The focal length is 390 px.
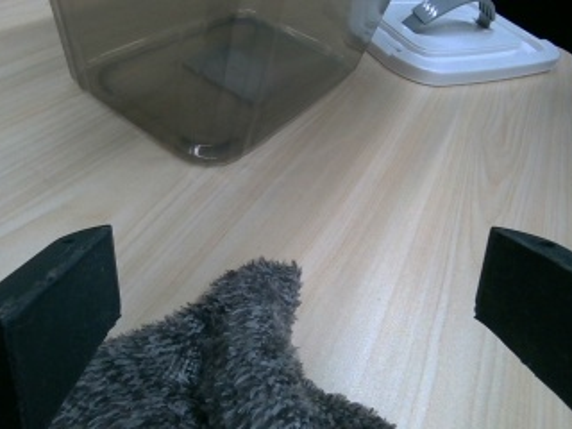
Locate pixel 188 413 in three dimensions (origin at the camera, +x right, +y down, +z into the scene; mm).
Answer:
(-30, 61, 116)

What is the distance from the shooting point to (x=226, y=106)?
18.5 centimetres

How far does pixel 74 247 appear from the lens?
2.72 inches

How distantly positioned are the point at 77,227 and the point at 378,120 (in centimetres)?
21.3

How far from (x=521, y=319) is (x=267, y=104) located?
162 mm

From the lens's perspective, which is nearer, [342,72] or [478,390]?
[478,390]

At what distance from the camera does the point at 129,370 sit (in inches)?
4.73

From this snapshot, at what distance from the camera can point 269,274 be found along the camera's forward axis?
146 millimetres

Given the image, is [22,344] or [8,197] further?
[8,197]

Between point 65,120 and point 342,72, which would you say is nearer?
point 65,120

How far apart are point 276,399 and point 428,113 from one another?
27.1 centimetres

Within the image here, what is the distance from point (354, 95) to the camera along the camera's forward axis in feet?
0.99

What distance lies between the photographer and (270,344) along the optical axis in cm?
11.6

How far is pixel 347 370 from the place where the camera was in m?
0.16

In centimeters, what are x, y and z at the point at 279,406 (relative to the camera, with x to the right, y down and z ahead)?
(-0.2, 4.9, 9.9)

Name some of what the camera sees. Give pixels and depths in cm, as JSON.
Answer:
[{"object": "grey fuzzy cloth", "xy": [233, 367], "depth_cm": 10.9}]

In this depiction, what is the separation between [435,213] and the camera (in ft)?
0.77

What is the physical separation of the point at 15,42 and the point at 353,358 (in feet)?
0.94
